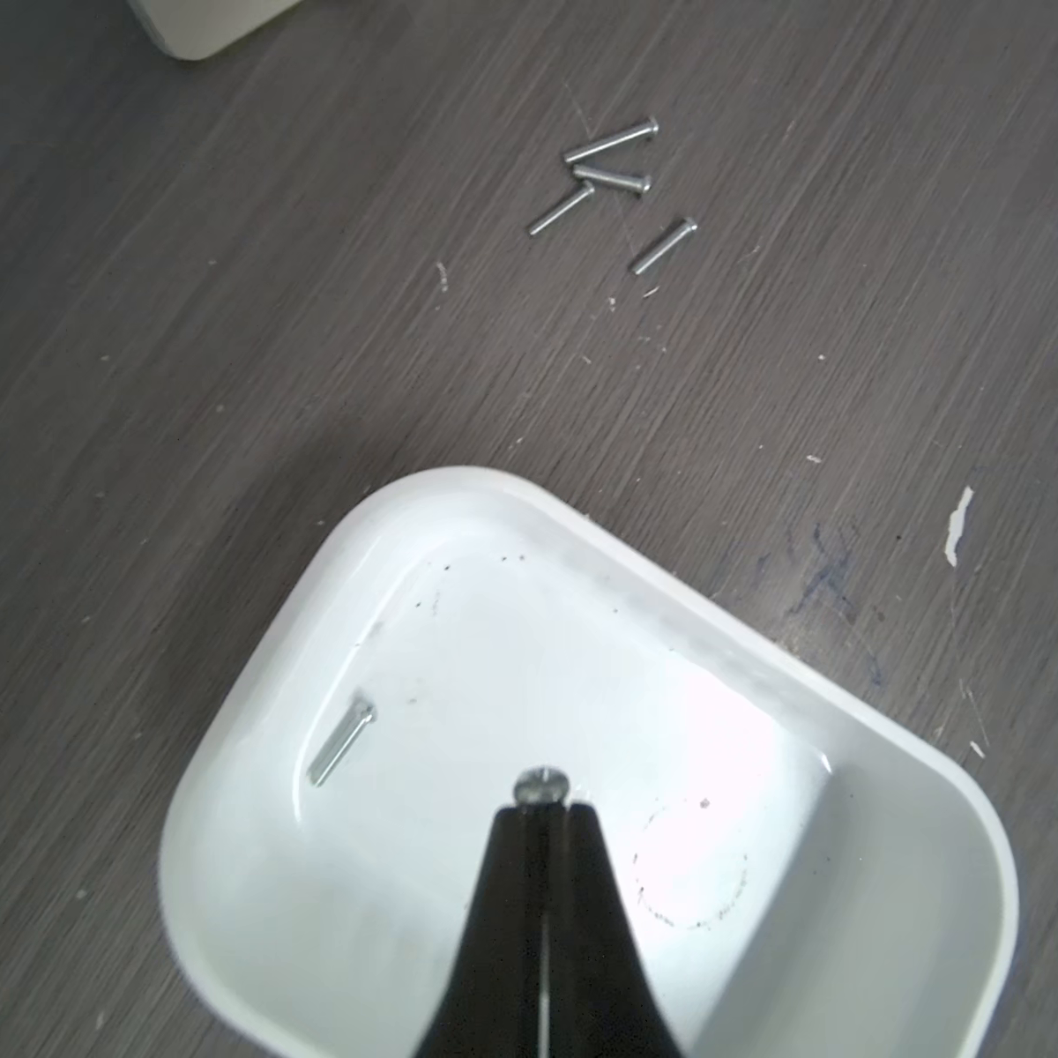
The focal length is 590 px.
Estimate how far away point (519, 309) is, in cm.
24.4
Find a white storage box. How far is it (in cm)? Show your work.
Pixel: (259, 696)
Endpoints: (190, 762), (951, 762)
Apparent span = 951 - 190 = 761 px
True span: about 22.6 cm
Depth = focal length * true span / apparent span = 590 * 22.6 / 761 = 17.5 cm
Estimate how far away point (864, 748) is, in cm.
21.1
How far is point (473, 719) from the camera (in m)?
0.229
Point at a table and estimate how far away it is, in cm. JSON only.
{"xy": [39, 367], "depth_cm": 22.3}
